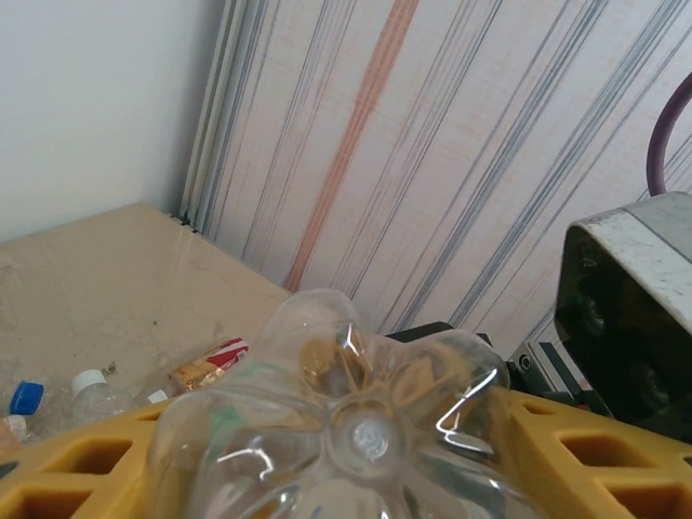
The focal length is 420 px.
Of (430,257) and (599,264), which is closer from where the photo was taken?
(599,264)

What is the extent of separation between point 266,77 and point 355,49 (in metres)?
0.165

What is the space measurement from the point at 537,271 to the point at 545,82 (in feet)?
0.886

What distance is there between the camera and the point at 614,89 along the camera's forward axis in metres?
0.528

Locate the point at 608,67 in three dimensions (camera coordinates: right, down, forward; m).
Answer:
(0.335, -0.238, 0.523)

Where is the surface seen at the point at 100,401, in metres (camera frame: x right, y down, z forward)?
(-0.256, 0.154, 0.442)

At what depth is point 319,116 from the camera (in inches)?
27.39

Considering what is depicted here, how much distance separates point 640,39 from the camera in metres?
0.503

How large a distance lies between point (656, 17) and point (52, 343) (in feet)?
2.675

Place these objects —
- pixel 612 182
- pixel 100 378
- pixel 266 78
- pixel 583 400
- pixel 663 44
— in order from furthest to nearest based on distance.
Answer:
pixel 266 78 → pixel 612 182 → pixel 663 44 → pixel 100 378 → pixel 583 400

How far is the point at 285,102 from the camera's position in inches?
28.00

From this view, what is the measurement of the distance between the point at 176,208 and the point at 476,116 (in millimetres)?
626

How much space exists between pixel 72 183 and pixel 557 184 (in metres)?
0.733

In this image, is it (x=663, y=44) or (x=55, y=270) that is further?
(x=55, y=270)

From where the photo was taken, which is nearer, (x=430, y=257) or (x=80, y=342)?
(x=80, y=342)

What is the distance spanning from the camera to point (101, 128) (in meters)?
0.651

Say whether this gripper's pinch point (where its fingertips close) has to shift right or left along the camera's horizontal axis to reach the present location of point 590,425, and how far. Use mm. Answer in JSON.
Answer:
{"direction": "right", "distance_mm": 42}

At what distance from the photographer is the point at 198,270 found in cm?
71.1

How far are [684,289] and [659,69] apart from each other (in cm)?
58.9

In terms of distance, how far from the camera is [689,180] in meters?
0.528

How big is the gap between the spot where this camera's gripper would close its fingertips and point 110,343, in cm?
53.6

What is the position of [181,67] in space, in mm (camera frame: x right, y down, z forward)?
(-279, -328, 726)

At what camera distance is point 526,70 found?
22.02 inches

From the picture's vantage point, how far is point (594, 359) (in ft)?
0.343

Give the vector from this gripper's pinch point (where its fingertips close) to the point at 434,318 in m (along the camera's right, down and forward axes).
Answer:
(0.160, 0.073, 0.641)

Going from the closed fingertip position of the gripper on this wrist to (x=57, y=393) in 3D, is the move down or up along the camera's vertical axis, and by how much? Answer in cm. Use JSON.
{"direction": "down", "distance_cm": 11.5}

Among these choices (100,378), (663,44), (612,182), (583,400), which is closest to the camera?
(583,400)
